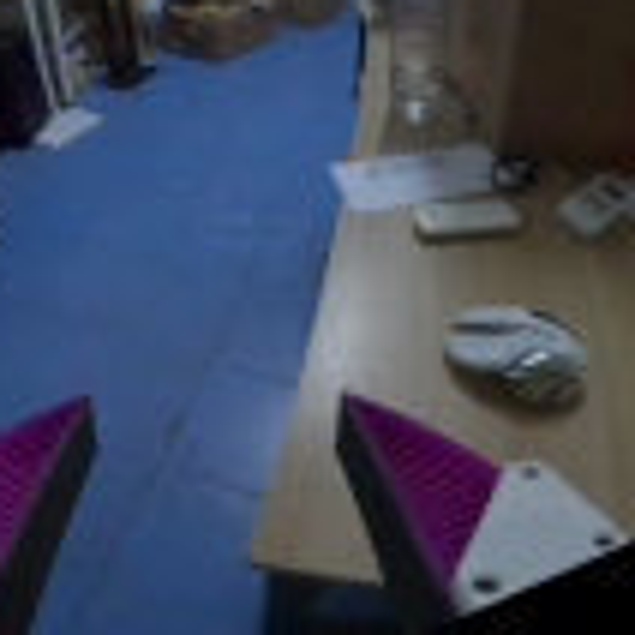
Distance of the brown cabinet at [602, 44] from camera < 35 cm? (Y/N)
N
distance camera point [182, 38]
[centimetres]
247.4 cm, roughly.
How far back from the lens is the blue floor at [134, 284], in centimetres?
Approximately 141.2 cm.
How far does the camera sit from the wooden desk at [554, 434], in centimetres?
It's 37.1 cm away.
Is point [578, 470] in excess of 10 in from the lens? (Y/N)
Y
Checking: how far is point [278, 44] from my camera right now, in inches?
About 104.6 in from the camera.
